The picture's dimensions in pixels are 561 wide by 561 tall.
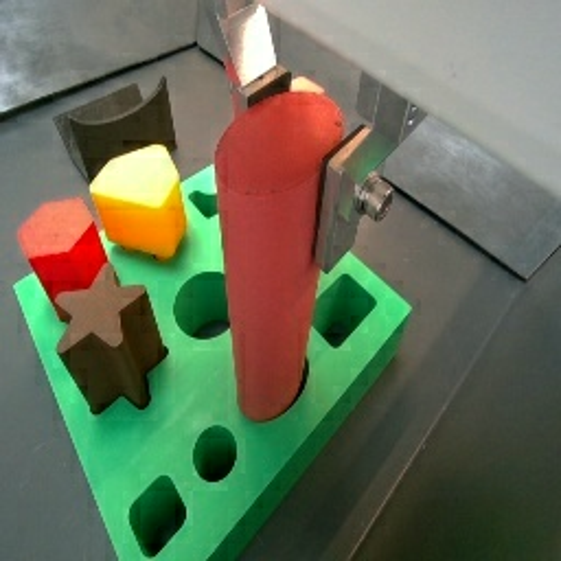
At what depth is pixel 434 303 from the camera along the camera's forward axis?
1.100 ft

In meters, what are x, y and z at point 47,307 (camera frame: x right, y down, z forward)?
(-0.178, 0.015, 0.267)

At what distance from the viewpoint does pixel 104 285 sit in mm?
211

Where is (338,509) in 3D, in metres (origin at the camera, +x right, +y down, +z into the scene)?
(0.045, 0.119, 0.238)

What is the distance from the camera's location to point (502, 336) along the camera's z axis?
1.021 feet

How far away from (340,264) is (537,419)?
0.596 feet

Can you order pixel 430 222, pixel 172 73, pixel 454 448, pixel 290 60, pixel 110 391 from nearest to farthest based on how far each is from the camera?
pixel 110 391, pixel 454 448, pixel 430 222, pixel 290 60, pixel 172 73

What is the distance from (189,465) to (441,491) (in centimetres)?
17.7

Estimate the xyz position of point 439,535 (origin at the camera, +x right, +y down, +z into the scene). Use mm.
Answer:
(111, 128, 229)

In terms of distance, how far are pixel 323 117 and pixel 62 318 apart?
0.23m

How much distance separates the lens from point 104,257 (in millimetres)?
260

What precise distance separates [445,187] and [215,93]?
1.227 ft

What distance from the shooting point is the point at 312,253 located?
0.14 meters

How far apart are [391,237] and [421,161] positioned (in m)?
0.09

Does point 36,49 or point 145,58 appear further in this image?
point 145,58

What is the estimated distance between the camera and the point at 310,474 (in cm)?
25.0

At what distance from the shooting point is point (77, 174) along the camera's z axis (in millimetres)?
447

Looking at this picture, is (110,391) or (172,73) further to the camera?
(172,73)

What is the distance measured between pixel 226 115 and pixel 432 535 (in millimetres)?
476

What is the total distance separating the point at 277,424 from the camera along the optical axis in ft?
0.72

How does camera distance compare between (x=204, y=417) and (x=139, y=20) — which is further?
(x=139, y=20)

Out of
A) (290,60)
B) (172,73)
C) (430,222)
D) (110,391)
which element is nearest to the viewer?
(110,391)

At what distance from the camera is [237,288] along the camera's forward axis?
14.4cm
